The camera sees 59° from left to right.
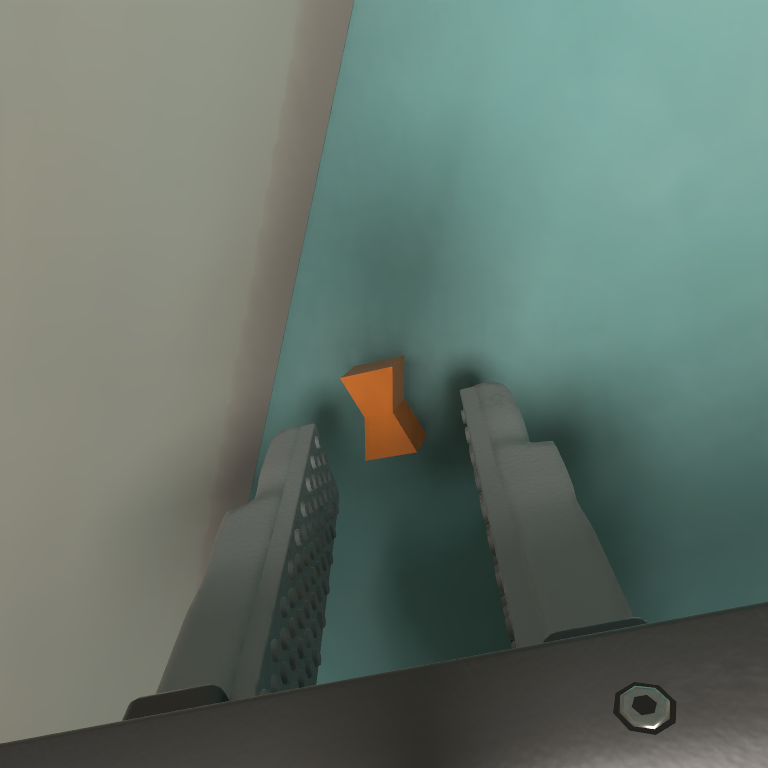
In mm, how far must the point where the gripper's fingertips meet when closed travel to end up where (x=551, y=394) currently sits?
51

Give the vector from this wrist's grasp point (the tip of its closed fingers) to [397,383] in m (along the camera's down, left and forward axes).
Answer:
(-0.013, -0.001, 0.029)

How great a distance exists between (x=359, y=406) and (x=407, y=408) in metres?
0.015

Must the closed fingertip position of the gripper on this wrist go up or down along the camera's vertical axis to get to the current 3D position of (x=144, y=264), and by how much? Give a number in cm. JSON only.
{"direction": "up", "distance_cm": 3.8}

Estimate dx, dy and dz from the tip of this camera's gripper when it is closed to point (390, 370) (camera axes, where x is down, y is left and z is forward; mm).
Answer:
(-17, 1, 23)

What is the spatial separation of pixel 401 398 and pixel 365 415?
1.2 centimetres

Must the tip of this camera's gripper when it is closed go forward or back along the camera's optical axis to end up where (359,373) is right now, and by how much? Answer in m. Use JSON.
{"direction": "forward", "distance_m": 0.026}

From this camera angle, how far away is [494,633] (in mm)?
207

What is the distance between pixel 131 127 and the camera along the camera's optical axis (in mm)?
123

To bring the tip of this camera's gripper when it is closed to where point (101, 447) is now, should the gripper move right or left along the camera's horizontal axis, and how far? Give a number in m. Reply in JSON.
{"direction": "left", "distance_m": 0.065}

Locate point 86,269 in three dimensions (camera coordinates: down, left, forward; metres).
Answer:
(-0.021, 0.054, 0.124)

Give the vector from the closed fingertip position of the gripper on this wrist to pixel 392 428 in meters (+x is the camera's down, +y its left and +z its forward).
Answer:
(-0.002, 0.001, 0.028)

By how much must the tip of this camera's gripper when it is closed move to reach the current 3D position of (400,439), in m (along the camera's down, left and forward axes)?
(0.001, -0.001, 0.028)

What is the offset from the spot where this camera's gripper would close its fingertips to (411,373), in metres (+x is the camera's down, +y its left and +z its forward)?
(-0.016, -0.005, 0.038)

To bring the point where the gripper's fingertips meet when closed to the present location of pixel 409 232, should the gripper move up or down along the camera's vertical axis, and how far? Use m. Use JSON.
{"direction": "up", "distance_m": 0.053}

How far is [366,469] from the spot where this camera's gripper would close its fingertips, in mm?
53

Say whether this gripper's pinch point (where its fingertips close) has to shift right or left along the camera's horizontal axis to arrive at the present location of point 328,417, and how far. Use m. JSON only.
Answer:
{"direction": "left", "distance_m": 0.019}

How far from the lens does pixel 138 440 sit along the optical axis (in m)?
0.163

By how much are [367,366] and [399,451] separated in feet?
0.081

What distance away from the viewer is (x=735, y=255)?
159mm
